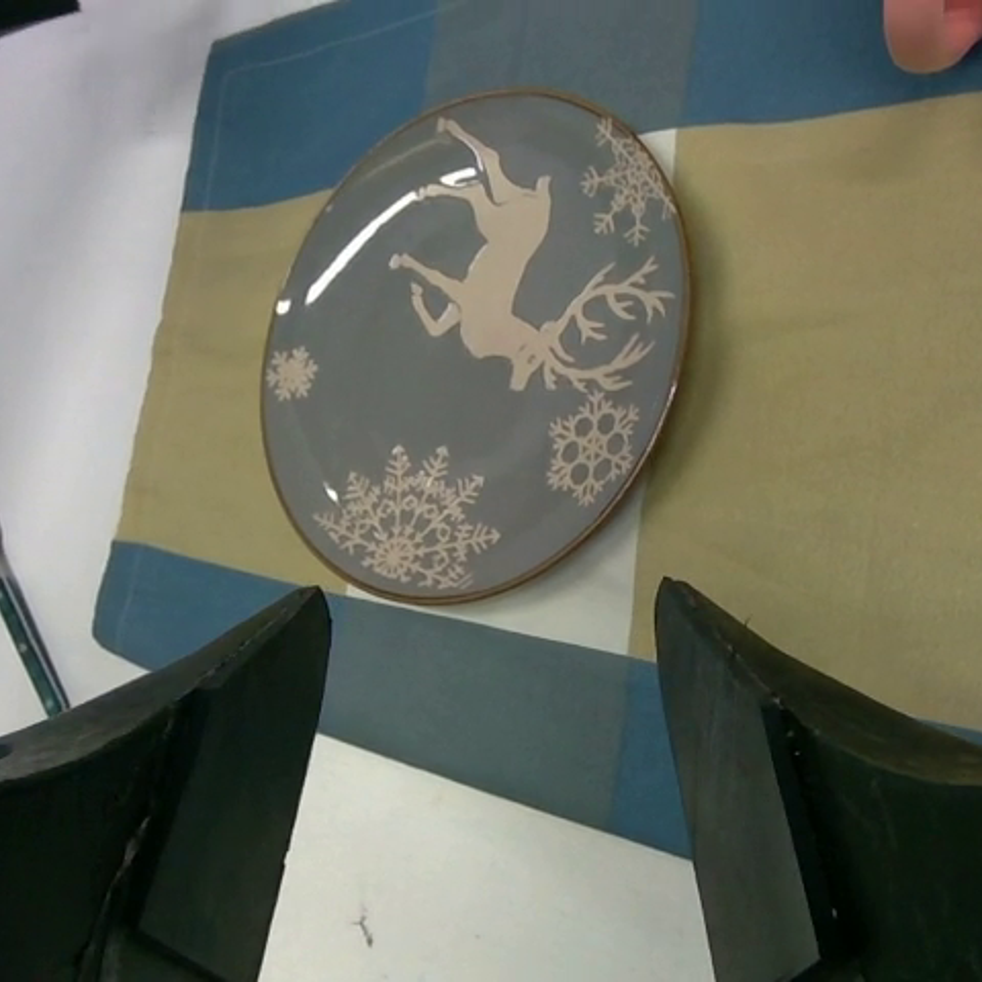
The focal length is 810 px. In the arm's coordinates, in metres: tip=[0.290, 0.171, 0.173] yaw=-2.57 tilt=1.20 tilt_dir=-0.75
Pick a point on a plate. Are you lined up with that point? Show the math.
Plate: pixel (475, 389)
Spot straight below the gripper: (742, 644)
Error right in the picture: about -0.097 m
Error up in the picture: about 0.108 m
Picture right, in the arm's axes = (cos(yaw), sin(yaw)) = (cos(-2.57), sin(-2.57)) = (-0.841, -0.541)
Picture up, in the arm's axes = (-sin(yaw), cos(yaw)) = (0.541, -0.841)
Move = error right * picture right + error up * picture up = -0.097 * (-0.841, -0.541) + 0.108 * (0.541, -0.841) = (0.140, -0.038) m
Target = tip + move = (0.290, 0.171) + (0.140, -0.038) = (0.430, 0.133) m
Distance to move = sqrt(0.140^2 + (-0.038)^2) = 0.145 m
Lined up (within 0.02 m)? 0.145 >= 0.02, so no
